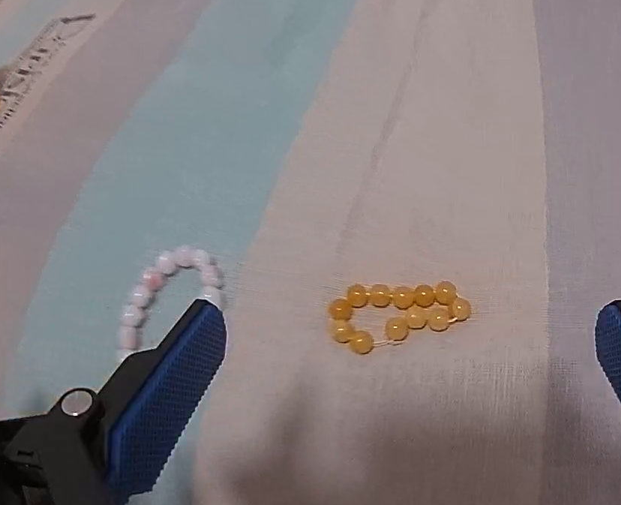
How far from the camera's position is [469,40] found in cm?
28.1

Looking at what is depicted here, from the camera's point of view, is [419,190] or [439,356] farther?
[419,190]

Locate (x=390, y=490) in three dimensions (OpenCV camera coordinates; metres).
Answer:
(0.027, 0.099, 0.171)

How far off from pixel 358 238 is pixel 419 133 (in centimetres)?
7.4

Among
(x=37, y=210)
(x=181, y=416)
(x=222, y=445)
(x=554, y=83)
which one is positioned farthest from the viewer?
(x=37, y=210)

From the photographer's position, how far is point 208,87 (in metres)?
0.316

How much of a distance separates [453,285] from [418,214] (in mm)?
44

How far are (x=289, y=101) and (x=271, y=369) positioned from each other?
170mm

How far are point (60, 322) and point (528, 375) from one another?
0.253 m

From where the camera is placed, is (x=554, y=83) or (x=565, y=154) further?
(x=554, y=83)

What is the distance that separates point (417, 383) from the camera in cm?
18.8

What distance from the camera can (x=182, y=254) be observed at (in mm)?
240

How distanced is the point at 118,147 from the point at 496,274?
263 mm

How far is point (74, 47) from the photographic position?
0.418 meters

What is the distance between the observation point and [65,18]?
18.51 inches

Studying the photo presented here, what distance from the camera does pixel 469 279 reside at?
20.2cm

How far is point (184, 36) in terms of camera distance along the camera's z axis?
36.4 centimetres

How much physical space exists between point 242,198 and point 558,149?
7.01 inches

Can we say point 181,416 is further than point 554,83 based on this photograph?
No

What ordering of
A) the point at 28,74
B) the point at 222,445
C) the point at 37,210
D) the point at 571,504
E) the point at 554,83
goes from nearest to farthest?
the point at 571,504 < the point at 222,445 < the point at 554,83 < the point at 37,210 < the point at 28,74

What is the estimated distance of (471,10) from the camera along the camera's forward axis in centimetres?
29.6

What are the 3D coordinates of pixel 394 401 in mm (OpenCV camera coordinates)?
(33, 64, 187)

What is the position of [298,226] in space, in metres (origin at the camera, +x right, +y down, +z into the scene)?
(-0.006, -0.013, 0.239)
